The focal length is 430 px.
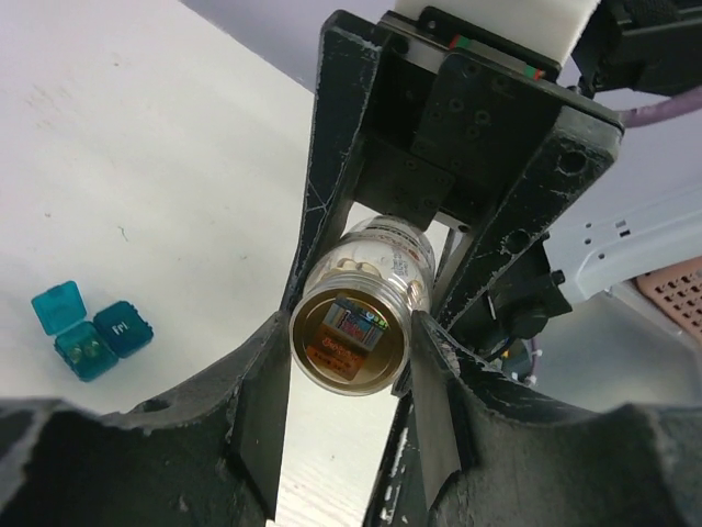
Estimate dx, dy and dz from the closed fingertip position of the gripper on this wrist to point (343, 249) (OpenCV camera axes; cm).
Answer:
(-0.3, -2.4, 1.1)

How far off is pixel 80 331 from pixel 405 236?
0.874 ft

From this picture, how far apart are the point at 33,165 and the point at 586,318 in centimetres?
72.5

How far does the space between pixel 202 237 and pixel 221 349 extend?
11.7 cm

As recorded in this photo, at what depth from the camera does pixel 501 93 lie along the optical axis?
0.13 m

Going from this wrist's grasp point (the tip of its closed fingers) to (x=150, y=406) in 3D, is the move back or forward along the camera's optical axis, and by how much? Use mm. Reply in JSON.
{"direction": "back", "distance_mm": 75}

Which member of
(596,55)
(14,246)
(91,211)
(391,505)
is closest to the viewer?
(391,505)

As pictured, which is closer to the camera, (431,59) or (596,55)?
(431,59)

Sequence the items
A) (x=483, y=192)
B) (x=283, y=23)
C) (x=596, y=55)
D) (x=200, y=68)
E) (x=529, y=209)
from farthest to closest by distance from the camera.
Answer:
(x=283, y=23) → (x=200, y=68) → (x=596, y=55) → (x=483, y=192) → (x=529, y=209)

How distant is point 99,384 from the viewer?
0.32 meters

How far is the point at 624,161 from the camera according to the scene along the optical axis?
634 mm

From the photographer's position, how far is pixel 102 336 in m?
0.32

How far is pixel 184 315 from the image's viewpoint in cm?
37.3

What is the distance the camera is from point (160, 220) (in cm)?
41.0

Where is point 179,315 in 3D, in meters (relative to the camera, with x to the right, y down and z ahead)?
(-0.155, 0.046, 0.371)

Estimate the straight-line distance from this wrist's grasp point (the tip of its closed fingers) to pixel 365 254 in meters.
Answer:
0.02

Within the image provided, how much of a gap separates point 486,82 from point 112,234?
36.0 cm

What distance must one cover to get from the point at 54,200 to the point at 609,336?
2.436ft

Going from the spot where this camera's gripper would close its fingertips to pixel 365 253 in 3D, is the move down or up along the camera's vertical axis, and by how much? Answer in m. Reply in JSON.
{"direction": "up", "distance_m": 0.023}

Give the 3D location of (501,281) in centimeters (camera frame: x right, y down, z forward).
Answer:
(13.9, 1.8, 41.2)

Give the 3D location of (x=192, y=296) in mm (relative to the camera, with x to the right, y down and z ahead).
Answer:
(-149, 31, 385)

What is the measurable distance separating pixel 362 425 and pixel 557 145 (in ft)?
1.09

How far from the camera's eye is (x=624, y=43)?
17.7 cm

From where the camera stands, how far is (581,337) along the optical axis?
629 millimetres

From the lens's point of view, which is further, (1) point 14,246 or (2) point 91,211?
(2) point 91,211

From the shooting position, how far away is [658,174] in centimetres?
62.8

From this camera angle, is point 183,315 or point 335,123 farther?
point 183,315
